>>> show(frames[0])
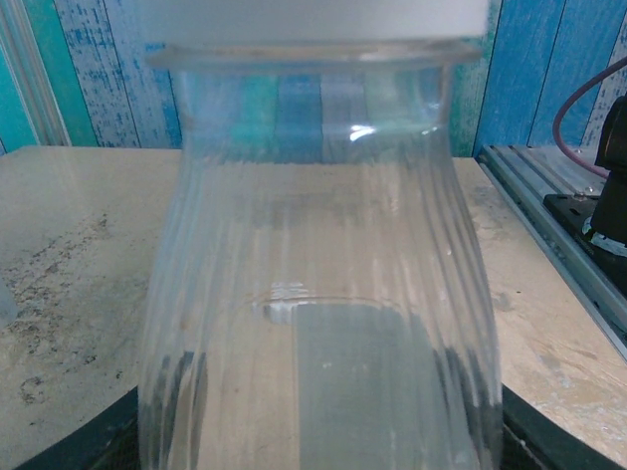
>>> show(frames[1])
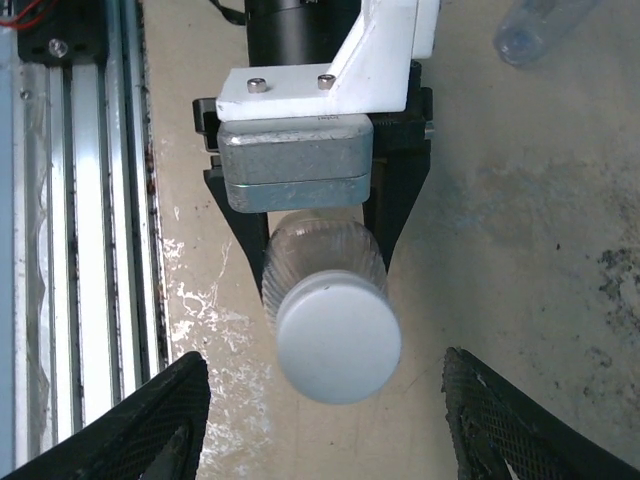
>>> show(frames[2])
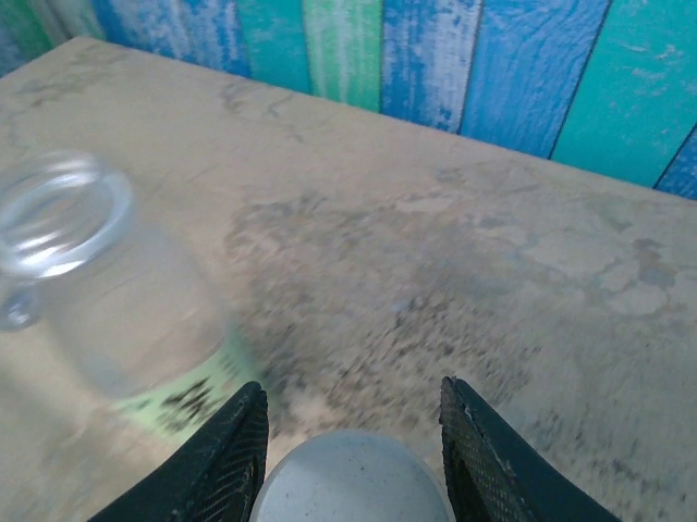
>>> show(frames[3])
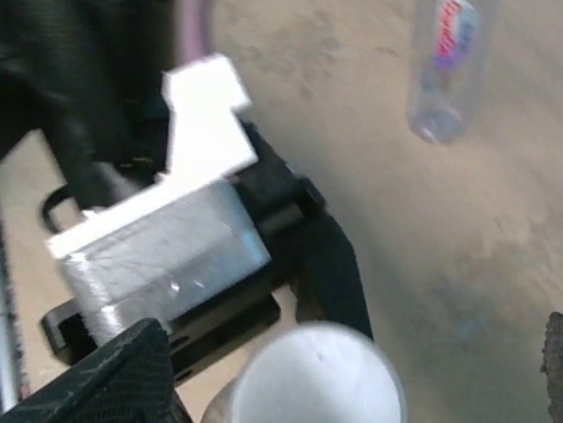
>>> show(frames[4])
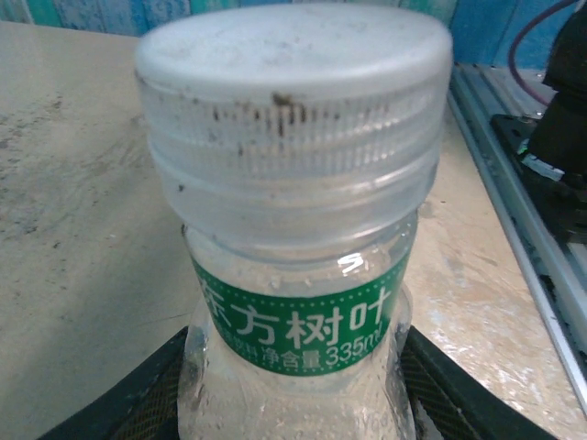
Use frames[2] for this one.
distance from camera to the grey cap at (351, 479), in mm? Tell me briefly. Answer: The depth is 80 millimetres.
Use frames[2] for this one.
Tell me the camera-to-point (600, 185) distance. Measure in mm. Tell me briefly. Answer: 382 millimetres.
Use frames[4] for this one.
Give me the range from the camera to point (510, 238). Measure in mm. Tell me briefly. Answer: Roughly 268 millimetres.
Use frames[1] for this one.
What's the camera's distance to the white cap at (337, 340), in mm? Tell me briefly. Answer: Close to 117 millimetres.
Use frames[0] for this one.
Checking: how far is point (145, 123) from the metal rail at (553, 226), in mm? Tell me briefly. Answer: About 622 millimetres apart.
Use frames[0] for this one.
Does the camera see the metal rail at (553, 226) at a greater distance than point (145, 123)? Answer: No
